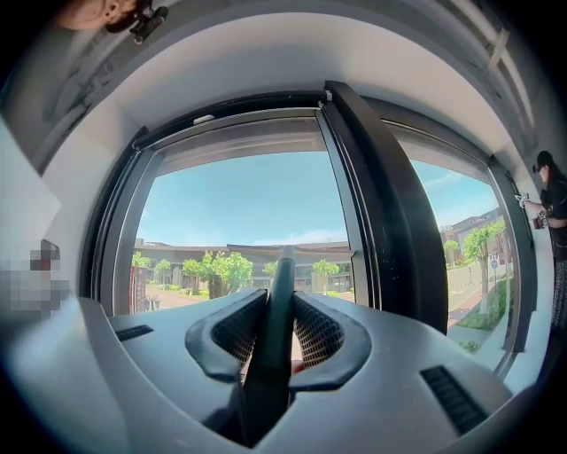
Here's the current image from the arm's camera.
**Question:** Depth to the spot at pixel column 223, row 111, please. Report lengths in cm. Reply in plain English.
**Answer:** The distance between the lens and the spot at pixel column 223, row 111 is 34.1 cm.

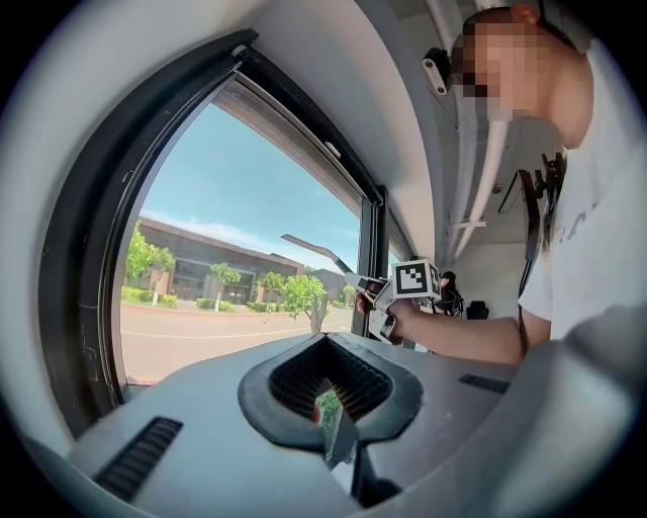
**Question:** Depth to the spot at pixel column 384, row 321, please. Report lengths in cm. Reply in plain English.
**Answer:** The distance between the lens and the spot at pixel column 384, row 321 is 26.0 cm.

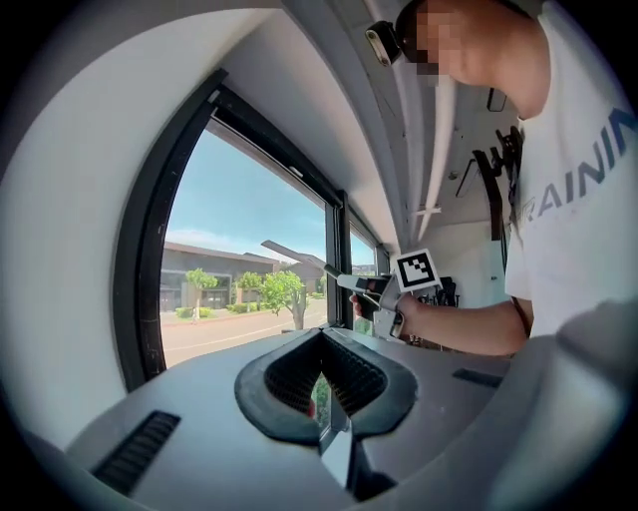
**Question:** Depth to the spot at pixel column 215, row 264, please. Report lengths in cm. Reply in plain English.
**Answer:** The distance between the lens and the spot at pixel column 215, row 264 is 40.2 cm.

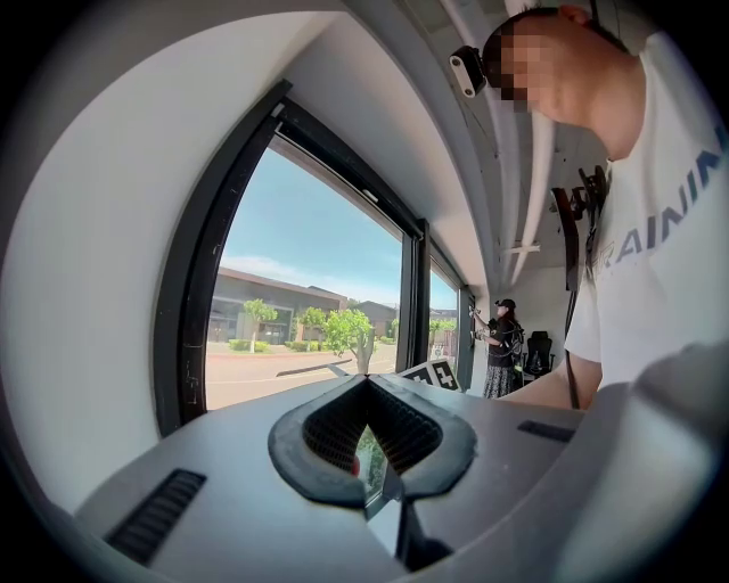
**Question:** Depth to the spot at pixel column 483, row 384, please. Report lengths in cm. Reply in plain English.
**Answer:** The distance between the lens and the spot at pixel column 483, row 384 is 249.4 cm.

